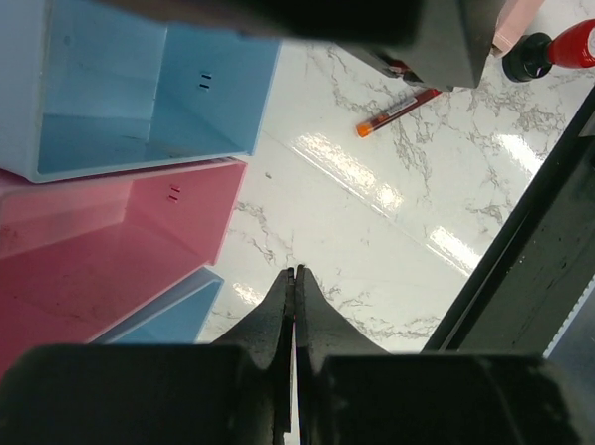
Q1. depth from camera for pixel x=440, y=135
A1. 36.0 cm

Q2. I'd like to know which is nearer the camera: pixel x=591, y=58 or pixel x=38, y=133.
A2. Pixel x=38, y=133

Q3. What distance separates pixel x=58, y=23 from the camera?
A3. 17.8 cm

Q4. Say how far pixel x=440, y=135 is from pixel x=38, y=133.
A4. 33.4 cm

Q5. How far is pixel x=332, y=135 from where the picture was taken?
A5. 32.9 cm

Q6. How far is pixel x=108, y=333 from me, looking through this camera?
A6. 17.8 cm

